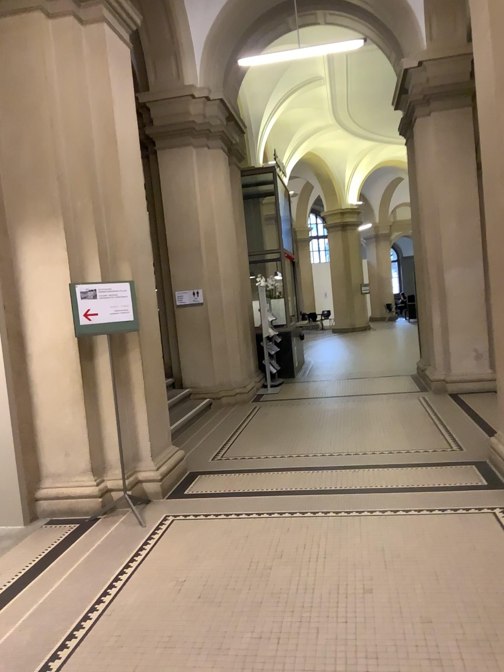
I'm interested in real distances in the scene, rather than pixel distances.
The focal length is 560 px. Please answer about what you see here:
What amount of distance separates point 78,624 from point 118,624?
8.3 inches

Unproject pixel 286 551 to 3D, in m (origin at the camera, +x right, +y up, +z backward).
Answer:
(0.20, -1.32, -3.40)

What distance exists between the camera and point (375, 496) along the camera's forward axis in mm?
4148

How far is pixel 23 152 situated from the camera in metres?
4.38

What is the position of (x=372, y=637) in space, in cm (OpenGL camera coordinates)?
(54, -136, -250)

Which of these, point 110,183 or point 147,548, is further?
point 110,183

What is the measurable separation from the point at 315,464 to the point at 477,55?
3.49 m

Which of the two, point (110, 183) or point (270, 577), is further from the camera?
point (110, 183)

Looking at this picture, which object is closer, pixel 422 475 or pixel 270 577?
pixel 270 577

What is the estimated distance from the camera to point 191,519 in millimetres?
4012

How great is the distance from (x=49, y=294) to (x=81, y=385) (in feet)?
2.51

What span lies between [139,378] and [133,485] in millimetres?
889

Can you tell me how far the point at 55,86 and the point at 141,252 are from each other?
1436 mm

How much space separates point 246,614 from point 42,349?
8.62 feet

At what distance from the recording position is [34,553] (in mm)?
3729

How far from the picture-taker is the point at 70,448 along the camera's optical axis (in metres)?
4.49

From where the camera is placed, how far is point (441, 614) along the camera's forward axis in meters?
2.62

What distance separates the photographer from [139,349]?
4.67 m

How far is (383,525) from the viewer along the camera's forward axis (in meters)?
3.65

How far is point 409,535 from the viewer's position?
11.3 ft

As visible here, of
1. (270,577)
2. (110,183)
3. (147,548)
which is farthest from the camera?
(110,183)

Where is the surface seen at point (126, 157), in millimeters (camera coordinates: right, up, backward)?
(-1098, 1526, -4828)

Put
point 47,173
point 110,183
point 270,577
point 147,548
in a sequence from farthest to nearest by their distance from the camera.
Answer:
point 110,183 → point 47,173 → point 147,548 → point 270,577
